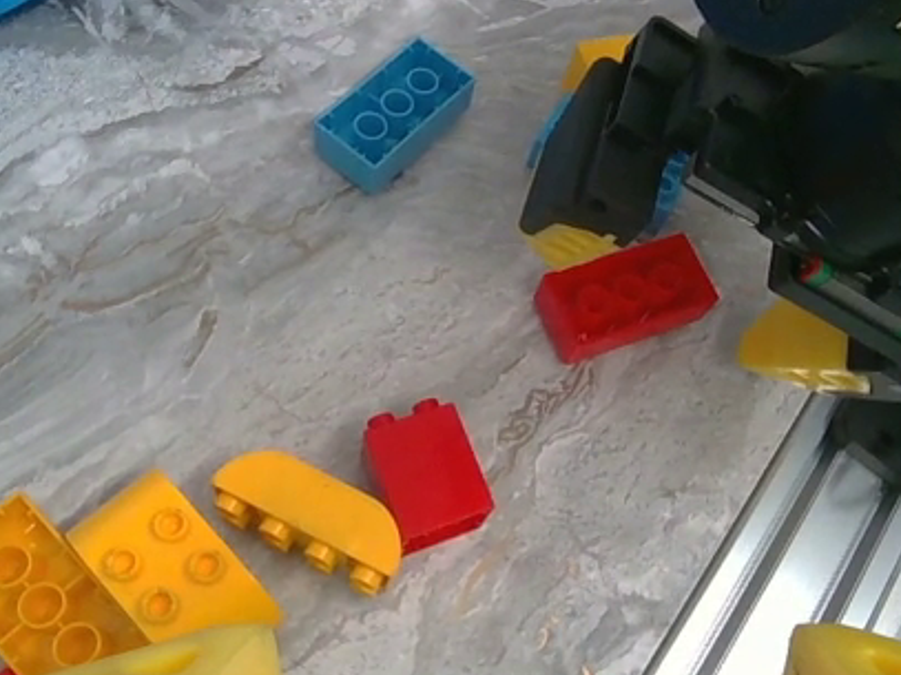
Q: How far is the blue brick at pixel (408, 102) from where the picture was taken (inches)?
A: 13.7 inches
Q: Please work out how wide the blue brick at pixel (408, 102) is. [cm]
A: 3.7 centimetres
